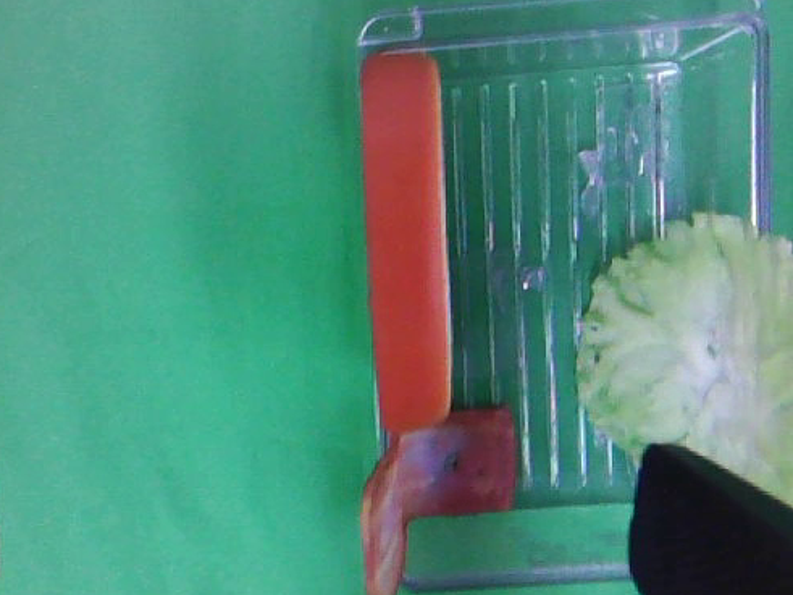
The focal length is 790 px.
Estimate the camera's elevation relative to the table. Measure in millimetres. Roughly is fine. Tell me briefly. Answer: The camera is 317 millimeters above the table.
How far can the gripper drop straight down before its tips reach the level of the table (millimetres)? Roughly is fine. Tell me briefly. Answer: The fingertips are 201 millimeters off the table.
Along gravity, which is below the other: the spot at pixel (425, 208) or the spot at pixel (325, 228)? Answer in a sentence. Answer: Of the spot at pixel (425, 208) and the spot at pixel (325, 228), the spot at pixel (325, 228) is lower.
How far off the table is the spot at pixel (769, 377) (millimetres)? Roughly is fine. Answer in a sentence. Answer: Measured up from the table, the spot at pixel (769, 377) is at 57 millimeters.
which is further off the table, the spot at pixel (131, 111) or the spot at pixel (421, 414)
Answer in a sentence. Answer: Of the spot at pixel (131, 111) and the spot at pixel (421, 414), the spot at pixel (421, 414) is higher.
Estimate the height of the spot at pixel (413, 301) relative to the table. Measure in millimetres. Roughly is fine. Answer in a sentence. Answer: Relative to the table, the height of the spot at pixel (413, 301) is 133 millimeters.
